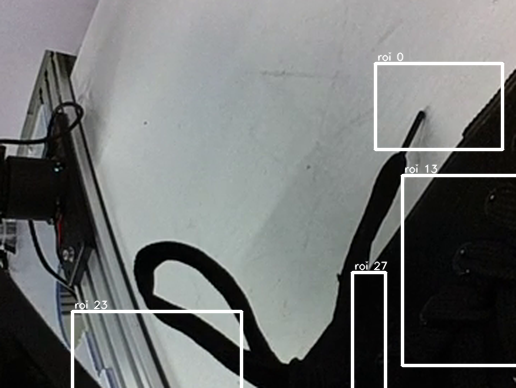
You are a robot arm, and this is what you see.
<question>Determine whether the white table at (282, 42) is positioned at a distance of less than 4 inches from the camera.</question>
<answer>nope</answer>
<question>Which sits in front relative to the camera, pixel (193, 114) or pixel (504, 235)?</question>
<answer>The nearer one is pixel (504, 235).</answer>
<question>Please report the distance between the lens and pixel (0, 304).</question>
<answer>Approximately 4.7 inches.</answer>
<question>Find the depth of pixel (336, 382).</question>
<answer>5.0 inches or so.</answer>
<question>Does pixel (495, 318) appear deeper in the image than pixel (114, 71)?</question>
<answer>nope</answer>
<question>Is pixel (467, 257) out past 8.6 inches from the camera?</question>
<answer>nope</answer>
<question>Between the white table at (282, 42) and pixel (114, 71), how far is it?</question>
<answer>I get 9.6 inches.</answer>
